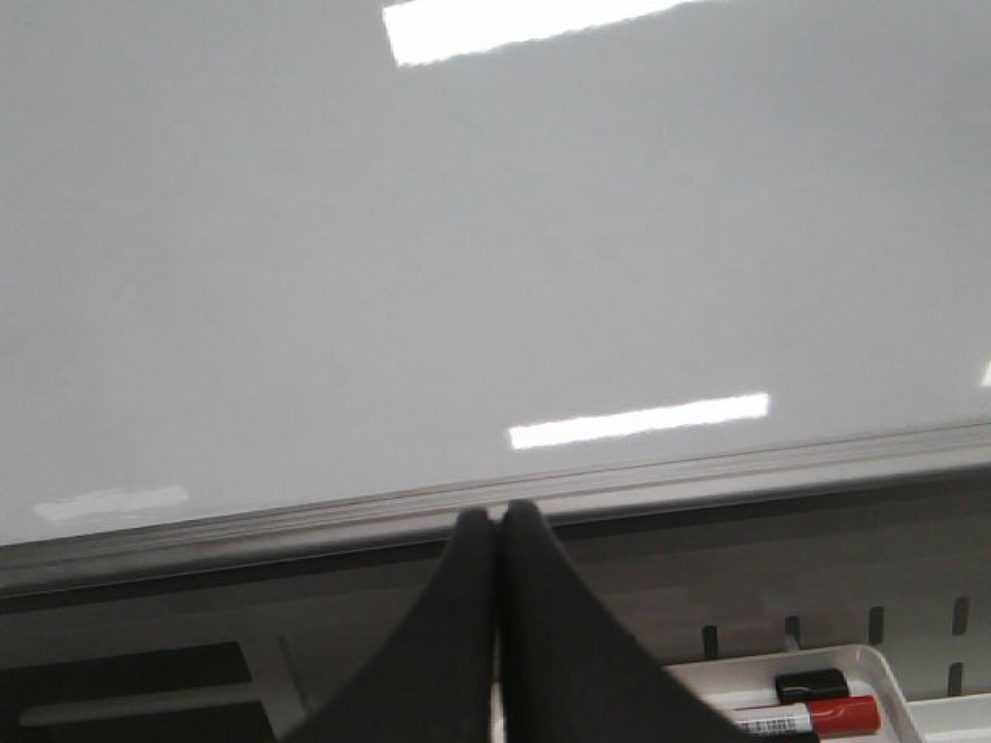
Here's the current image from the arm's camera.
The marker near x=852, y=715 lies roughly 12.5 inches from the fingertips.
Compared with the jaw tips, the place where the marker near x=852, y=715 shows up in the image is lower.
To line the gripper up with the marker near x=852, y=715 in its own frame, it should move 6.5 inches right and 8.3 inches down.
